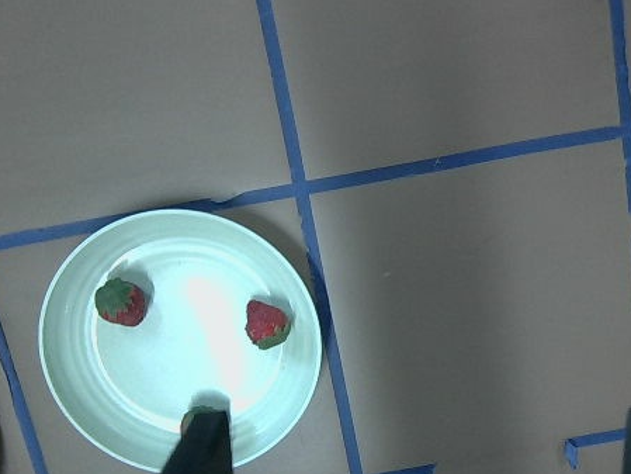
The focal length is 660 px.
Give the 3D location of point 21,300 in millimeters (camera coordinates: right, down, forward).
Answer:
(-213, 47, 500)

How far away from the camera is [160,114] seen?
0.472 meters

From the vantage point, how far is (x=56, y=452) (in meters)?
0.519

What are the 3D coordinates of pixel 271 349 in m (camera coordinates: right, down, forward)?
(-0.032, 0.083, 0.489)

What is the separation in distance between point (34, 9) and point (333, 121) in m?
0.212

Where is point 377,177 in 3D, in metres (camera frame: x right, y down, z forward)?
(0.044, -0.042, 0.471)

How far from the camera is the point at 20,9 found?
466mm

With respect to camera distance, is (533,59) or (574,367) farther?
(574,367)

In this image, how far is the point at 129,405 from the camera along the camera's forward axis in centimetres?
50.0

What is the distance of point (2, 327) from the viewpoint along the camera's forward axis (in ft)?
1.655

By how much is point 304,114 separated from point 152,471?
0.299 metres

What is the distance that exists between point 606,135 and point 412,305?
0.610ft

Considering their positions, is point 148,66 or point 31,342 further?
point 31,342

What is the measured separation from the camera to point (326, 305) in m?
0.488

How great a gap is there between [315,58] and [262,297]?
0.172 meters

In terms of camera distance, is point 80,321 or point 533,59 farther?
point 80,321

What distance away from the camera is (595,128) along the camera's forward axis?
1.498 feet

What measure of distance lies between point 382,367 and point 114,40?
0.299 meters

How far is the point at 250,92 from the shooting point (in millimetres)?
466

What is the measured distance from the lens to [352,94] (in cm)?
46.3

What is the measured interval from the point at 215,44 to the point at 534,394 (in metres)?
0.347
